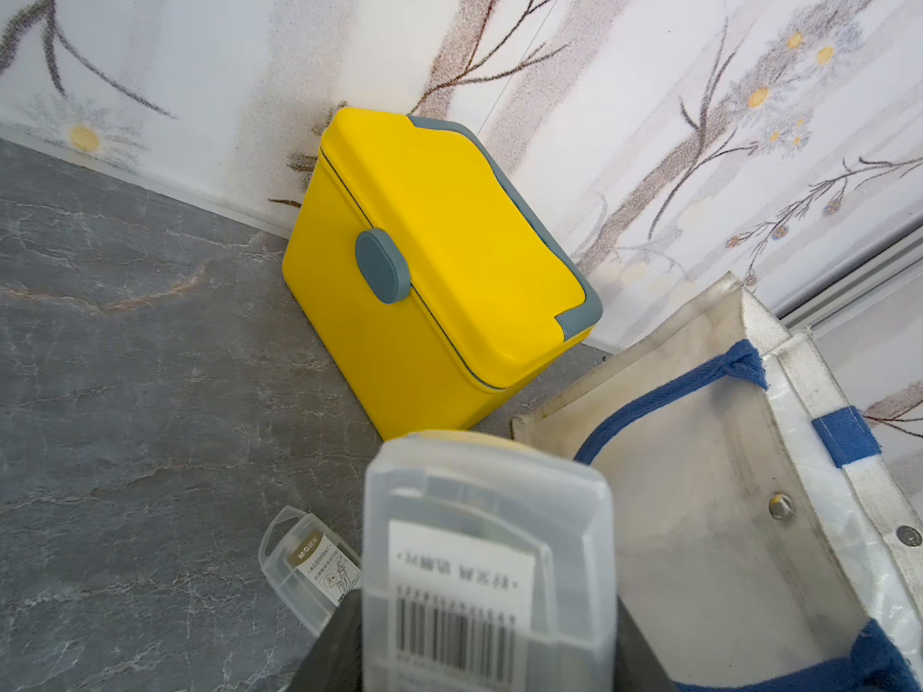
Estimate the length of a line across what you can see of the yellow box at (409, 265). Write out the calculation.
Real span ≈ 19.0 cm
Opposite edges: (320, 335), (512, 186)
Span in pixels = √((512 − 320)² + (335 − 186)²) = 243 px
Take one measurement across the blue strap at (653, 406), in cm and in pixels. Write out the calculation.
Real span ≈ 11.0 cm
Opposite edges: (590, 434), (761, 360)
Span in pixels = √((761 − 590)² + (434 − 360)²) = 186 px
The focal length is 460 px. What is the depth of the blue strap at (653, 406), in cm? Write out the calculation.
Distance from the camera = focal length × real span ÷ span in pixels = 460 × 11.0 ÷ 186 = 27.2 cm
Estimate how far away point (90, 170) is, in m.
0.340
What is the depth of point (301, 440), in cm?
32.5
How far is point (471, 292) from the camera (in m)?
0.275
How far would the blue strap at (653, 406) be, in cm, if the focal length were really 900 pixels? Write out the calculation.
Distance from the camera = focal length × real span ÷ span in pixels = 900 × 11.0 ÷ 186 = 53.2 cm
